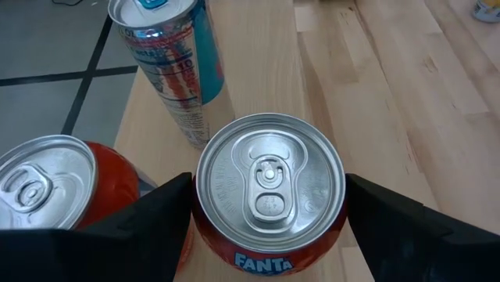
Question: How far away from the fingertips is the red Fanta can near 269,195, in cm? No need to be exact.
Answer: 2

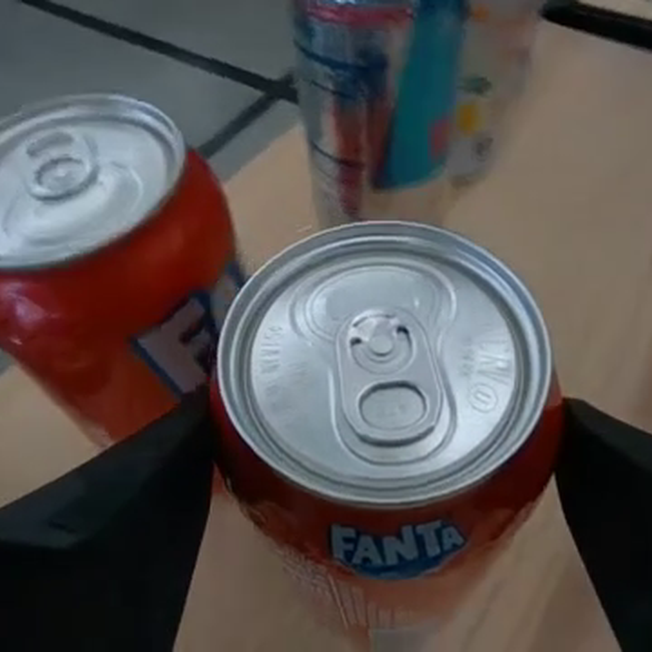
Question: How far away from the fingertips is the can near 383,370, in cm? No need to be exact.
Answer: 2

